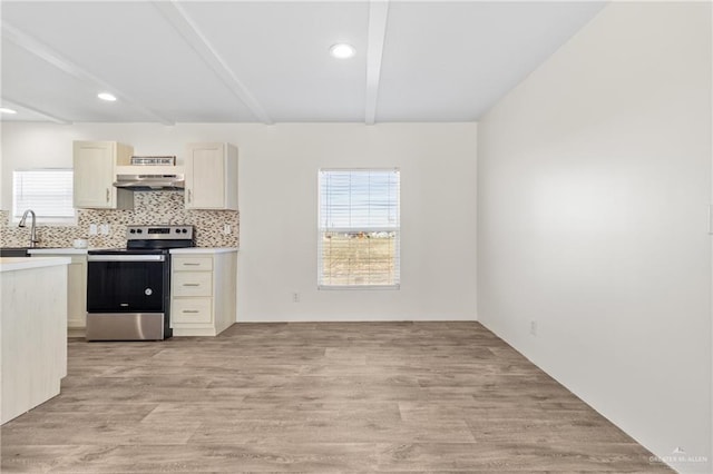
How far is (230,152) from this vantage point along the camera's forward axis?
14.8 ft

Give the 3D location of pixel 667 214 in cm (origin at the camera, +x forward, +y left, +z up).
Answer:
(176, -141, 10)

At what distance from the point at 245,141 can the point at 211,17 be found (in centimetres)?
239

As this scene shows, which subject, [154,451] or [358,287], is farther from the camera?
[358,287]

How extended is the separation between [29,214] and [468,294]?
5.36 m

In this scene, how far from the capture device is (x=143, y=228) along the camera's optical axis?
15.0ft

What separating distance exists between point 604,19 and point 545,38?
44 cm

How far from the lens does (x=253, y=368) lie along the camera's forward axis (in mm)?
3057

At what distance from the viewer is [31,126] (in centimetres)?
468

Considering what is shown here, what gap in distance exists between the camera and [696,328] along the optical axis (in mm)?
1616

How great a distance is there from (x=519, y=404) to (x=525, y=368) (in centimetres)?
72

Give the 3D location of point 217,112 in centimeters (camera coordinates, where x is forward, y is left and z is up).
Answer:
(433, 155, 138)

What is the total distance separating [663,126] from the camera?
1.79 meters

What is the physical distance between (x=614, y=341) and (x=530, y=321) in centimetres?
108

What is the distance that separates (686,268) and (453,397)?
1.45m

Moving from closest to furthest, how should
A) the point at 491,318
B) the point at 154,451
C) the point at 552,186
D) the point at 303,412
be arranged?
the point at 154,451
the point at 303,412
the point at 552,186
the point at 491,318

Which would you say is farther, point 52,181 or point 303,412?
point 52,181

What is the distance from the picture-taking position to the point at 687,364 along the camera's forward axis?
5.44ft

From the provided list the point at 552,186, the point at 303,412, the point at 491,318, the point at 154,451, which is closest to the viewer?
the point at 154,451

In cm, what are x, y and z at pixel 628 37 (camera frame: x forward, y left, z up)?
(204, -143, 105)

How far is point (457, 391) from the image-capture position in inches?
102

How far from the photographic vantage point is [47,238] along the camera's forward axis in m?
4.65

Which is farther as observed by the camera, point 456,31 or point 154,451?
point 456,31
